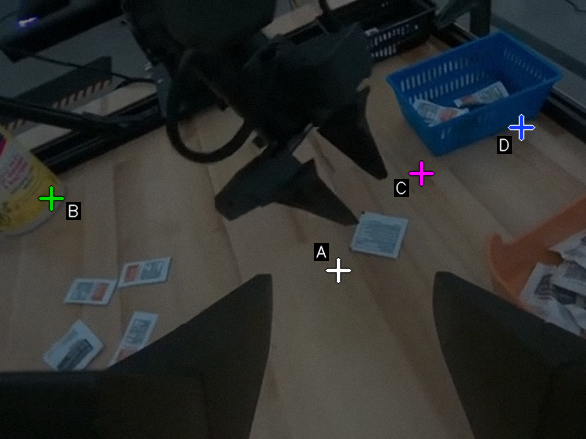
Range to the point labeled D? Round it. 17 inches
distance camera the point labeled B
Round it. 23 inches
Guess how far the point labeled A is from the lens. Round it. 15 inches
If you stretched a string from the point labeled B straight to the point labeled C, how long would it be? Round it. 20 inches
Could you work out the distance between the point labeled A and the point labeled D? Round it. 10 inches
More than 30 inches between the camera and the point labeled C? Nope
